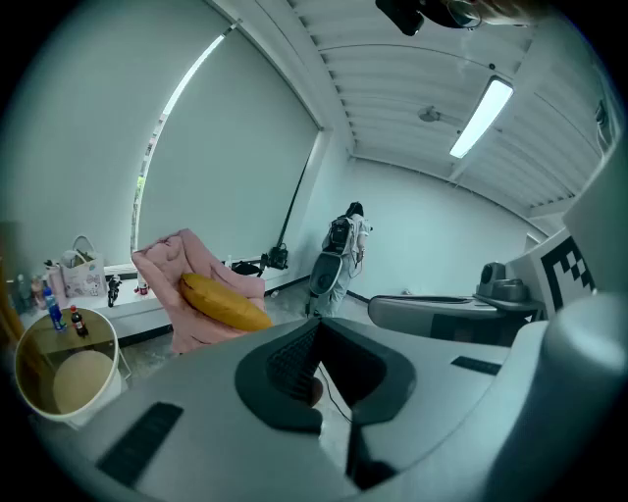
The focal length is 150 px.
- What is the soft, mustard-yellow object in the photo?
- It is a cushion.
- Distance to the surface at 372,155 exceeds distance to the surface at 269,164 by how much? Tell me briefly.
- Estimated 0.93m.
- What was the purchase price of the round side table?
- The photo cannot show that.
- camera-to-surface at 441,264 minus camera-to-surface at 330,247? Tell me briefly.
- The surface at 441,264 is farther by 0.43m.
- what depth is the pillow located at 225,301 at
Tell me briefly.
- I'd estimate 0.49m.
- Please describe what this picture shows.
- A fisheye view shows a white-walled room with a pink-draped seat, a round table holding bottles, a person wearing a backpack, large window blinds, and grey equipment in the foreground.
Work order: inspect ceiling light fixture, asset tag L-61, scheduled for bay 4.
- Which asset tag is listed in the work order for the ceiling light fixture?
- L-61
